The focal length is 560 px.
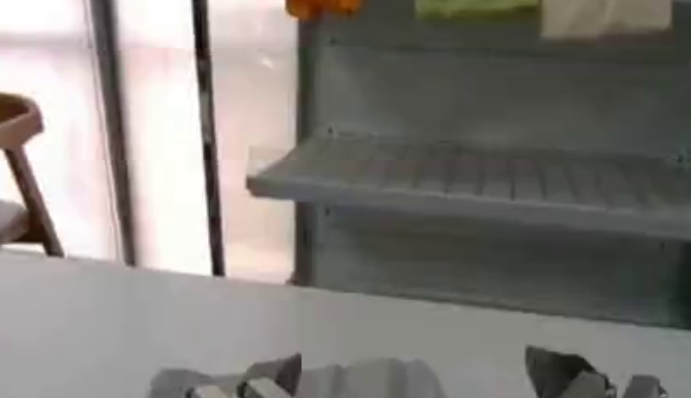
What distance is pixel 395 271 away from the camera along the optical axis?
4.605 feet

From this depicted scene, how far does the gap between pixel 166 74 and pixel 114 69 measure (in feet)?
0.561

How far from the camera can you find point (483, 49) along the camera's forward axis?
1240mm

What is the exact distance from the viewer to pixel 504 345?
1.276ft

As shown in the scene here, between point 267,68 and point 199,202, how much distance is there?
489 millimetres

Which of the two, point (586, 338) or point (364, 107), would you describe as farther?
point (364, 107)

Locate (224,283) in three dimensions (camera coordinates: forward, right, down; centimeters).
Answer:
(47.8, -9.9, 7.1)

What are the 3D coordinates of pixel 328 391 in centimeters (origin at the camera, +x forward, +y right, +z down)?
(33.9, -1.0, 11.8)

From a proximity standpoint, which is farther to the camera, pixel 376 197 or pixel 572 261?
pixel 572 261

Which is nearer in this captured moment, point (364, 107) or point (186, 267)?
point (364, 107)

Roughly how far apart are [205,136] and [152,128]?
0.945 meters

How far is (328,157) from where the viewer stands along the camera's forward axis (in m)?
1.195

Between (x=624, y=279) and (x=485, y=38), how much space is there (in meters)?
0.644

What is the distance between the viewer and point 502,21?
2.823ft

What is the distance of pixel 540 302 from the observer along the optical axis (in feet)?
4.344

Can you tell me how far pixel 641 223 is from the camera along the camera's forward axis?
0.888m

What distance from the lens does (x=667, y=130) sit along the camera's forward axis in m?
1.188

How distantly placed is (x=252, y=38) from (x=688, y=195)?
117.1cm

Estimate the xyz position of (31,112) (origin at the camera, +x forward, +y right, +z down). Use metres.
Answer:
(1.580, -0.819, -0.222)

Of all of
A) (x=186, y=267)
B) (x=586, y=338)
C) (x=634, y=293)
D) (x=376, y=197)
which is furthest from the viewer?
(x=186, y=267)

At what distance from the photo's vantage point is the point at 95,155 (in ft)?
6.238

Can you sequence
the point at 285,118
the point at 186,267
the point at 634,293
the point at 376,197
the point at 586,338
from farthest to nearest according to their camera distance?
the point at 186,267 → the point at 285,118 → the point at 634,293 → the point at 376,197 → the point at 586,338

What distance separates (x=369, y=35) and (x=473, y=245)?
540 mm
